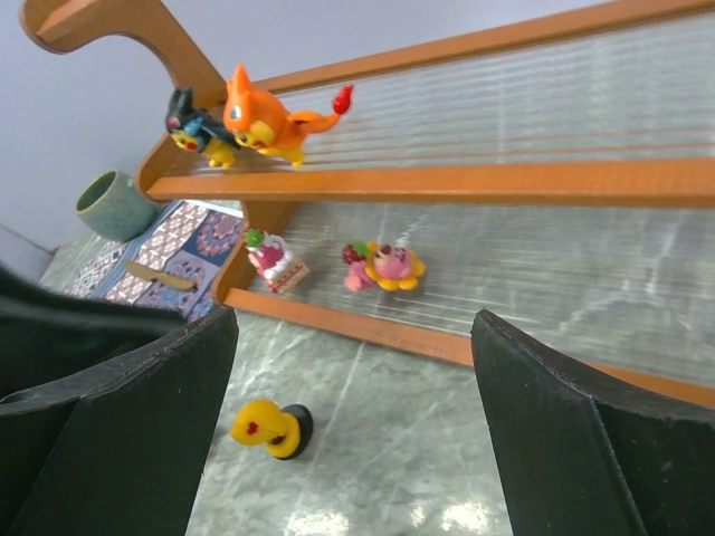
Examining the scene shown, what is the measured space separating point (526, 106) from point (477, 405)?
0.668ft

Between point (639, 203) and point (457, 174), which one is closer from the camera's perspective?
point (639, 203)

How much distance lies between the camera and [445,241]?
415 mm

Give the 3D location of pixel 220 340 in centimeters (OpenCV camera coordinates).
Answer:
(-4.5, 2.3, 13.6)

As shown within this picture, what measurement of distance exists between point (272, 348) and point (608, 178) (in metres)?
0.346

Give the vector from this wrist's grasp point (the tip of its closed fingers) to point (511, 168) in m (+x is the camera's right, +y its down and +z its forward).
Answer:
(0.077, -0.067, 0.067)

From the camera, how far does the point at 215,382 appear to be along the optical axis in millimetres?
132

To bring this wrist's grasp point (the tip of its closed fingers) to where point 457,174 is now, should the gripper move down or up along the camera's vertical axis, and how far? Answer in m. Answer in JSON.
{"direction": "up", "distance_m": 0.067}

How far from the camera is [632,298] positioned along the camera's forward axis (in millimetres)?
307

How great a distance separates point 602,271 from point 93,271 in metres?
0.749

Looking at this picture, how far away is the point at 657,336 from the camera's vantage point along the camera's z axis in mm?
287

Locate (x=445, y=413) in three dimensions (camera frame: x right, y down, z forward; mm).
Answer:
(59, 109, 325)

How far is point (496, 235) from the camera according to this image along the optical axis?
0.392m

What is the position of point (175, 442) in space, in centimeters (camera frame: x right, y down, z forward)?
(-4.6, 4.3, 10.6)

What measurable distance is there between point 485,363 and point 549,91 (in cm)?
18.4

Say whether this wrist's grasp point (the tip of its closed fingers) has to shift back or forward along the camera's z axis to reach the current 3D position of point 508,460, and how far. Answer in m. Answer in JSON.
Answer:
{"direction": "back", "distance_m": 0.038}

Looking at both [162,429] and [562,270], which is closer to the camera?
[162,429]

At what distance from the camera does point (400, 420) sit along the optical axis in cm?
33.7

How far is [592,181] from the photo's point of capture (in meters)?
0.189

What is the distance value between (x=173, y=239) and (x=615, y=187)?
618mm

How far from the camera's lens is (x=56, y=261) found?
0.834 meters

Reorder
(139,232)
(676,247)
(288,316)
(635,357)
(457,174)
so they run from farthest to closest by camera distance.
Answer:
(139,232), (288,316), (676,247), (635,357), (457,174)

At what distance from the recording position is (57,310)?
183mm

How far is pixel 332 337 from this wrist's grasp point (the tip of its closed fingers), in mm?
271

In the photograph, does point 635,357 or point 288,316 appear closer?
point 635,357

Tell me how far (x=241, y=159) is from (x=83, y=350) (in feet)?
0.700

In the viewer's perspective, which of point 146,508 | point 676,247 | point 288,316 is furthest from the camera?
point 288,316
